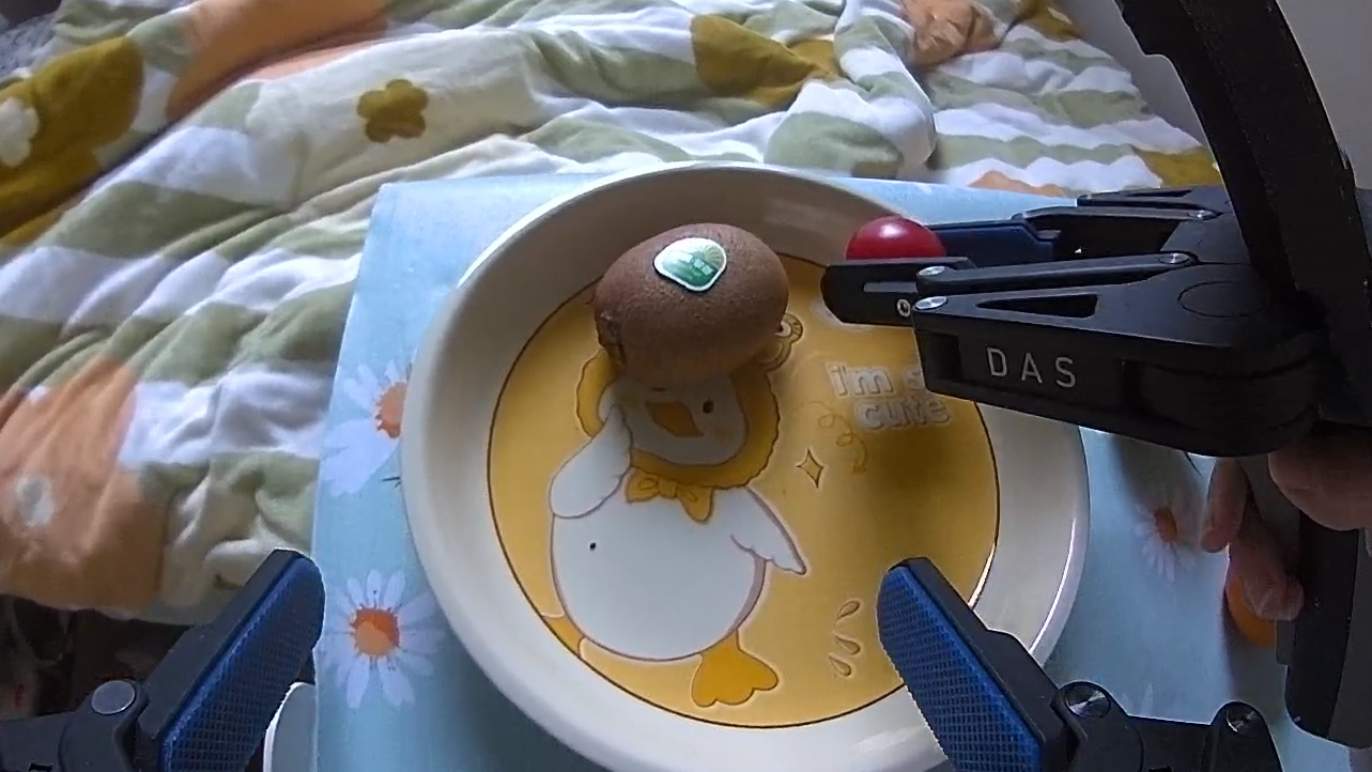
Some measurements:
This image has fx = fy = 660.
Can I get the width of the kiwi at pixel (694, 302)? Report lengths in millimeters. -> 60 millimeters, roughly.
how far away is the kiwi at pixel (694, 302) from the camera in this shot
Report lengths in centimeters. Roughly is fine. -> About 18 centimeters from the camera.
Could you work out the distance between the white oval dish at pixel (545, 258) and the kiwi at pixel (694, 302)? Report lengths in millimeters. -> Looks like 54 millimeters.
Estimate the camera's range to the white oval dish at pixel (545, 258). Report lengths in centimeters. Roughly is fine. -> It's about 21 centimeters away.
